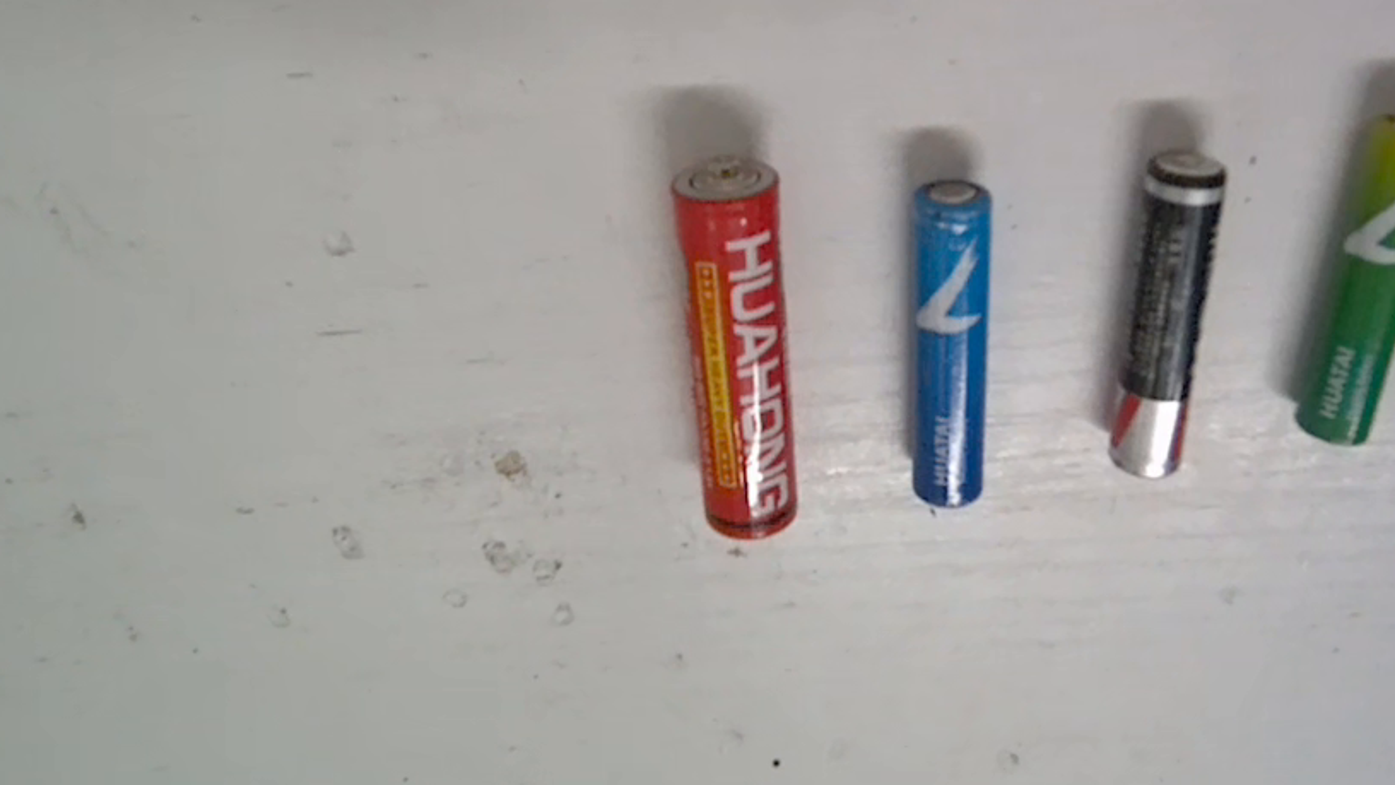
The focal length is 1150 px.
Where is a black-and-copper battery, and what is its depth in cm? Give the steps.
Pixel: (1185, 180)
Edges: (1146, 476), (1188, 151)
Apparent size = √((1188 - 1146)² + (476 - 151)²) = 328 px
Real size ≈ 4.3 cm
Distance from the camera = focal length × real size / apparent size = 1150 × 4.3 / 328 = 15.1 cm
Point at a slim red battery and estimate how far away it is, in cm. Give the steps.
Pixel: (729, 195)
Edges: (723, 158), (746, 537)
Apparent size = √((746 - 723)² + (537 - 158)²) = 380 px
Real size ≈ 4.8 cm
Distance from the camera = focal length × real size / apparent size = 1150 × 4.8 / 380 = 14.5 cm
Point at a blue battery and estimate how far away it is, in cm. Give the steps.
Pixel: (956, 216)
Edges: (948, 507), (953, 180)
Apparent size = √((953 - 948)² + (507 - 180)²) = 327 px
Real size ≈ 4.4 cm
Distance from the camera = focal length × real size / apparent size = 1150 × 4.4 / 327 = 15.5 cm
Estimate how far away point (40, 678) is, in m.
0.174
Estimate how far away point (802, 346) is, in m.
0.159
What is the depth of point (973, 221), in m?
0.144
